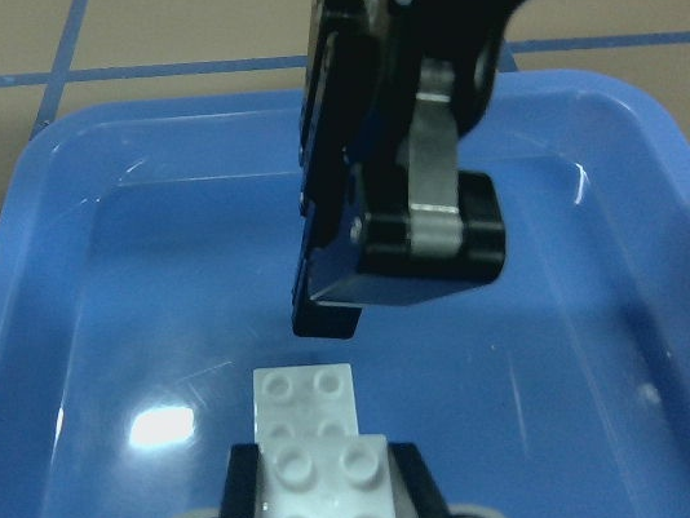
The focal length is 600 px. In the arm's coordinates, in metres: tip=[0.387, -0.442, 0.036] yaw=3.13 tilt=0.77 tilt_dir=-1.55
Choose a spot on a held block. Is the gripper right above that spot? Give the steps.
Held block: at (328, 491)
Spot straight below the gripper: (323, 481)
Gap right in the picture ~ 0.000 m
Gap up in the picture ~ -0.009 m
Picture right, in the arm's axes = (cos(yaw), sin(yaw)) = (cos(3.13), sin(3.13)) = (-1.000, 0.012)
Picture up, in the arm's axes = (-sin(yaw), cos(yaw)) = (-0.012, -1.000)
Move = gap right * picture right + gap up * picture up = 0.000 * (-1.000, 0.012) + (-0.009) * (-0.012, -1.000) = (0.000, 0.009) m
Target = tip + move = (0.387, -0.442) + (0.000, 0.009) = (0.387, -0.433) m
Distance to move = sqrt(0.000**2 + 0.009**2) = 0.009 m
Lined up (within 0.02 m)? 0.009 < 0.02, so yes
